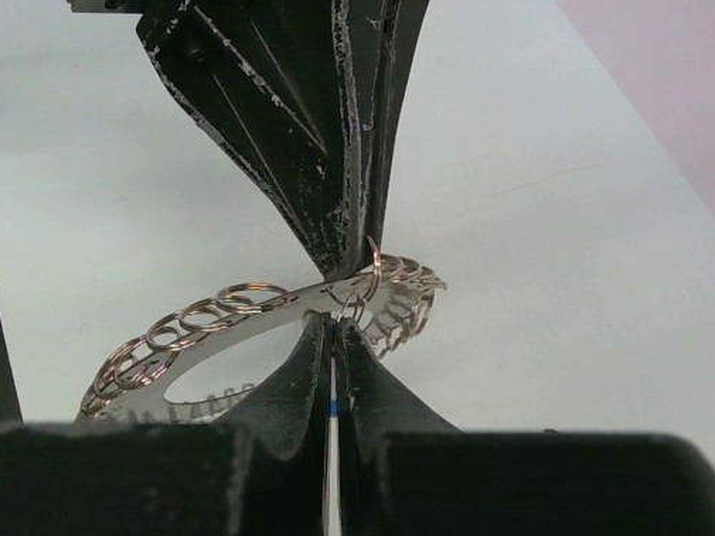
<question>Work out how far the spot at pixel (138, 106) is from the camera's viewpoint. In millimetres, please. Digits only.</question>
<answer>455</answer>
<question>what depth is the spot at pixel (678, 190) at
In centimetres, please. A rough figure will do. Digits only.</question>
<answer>63</answer>
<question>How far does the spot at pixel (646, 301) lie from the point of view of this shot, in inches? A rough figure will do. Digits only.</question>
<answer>21</answer>
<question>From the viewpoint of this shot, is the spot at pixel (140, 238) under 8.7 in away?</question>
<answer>no</answer>
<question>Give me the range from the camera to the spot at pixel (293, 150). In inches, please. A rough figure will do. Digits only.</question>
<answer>6</answer>
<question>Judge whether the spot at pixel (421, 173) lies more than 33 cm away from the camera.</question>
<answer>yes</answer>
